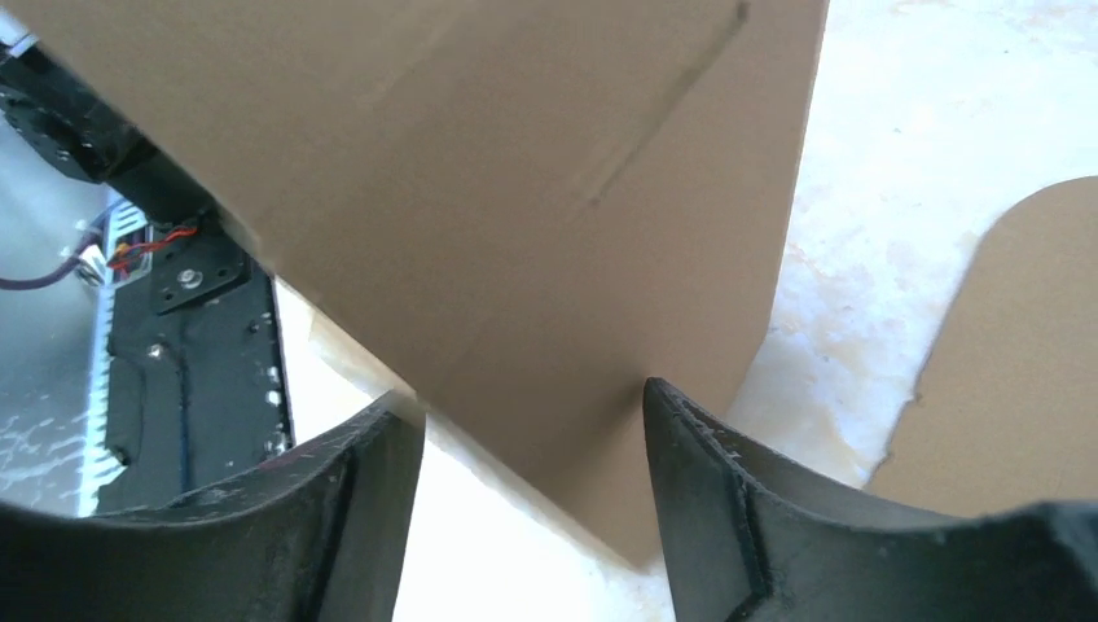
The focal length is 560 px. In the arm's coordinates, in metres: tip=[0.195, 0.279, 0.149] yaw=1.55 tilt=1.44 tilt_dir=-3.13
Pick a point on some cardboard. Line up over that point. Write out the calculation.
Cardboard: pixel (996, 430)
Going straight down, the gripper lands at: (534, 391)
Gap right in the image ≈ 0.178 m
Gap up in the image ≈ 0.024 m (measured in the arm's xy plane; from this camera angle, the point appears below the landing spot)
Image right, in the arm's axes = (cos(yaw), sin(yaw)) = (cos(1.55), sin(1.55)) = (0.021, 1.000)
Image up, in the arm's axes = (-sin(yaw), cos(yaw)) = (-1.000, 0.021)
Move = gap right · image right + gap up · image up = 0.178 · (0.021, 1.000) + 0.024 · (-1.000, 0.021) = (-0.020, 0.179) m
New position = tip + move = (0.195, 0.279) + (-0.020, 0.179) = (0.175, 0.458) m
Length of the move = √((-0.020)² + 0.179²) = 0.180 m
Already lined up (within 0.02 m)? 0.180 ≥ 0.02, so no
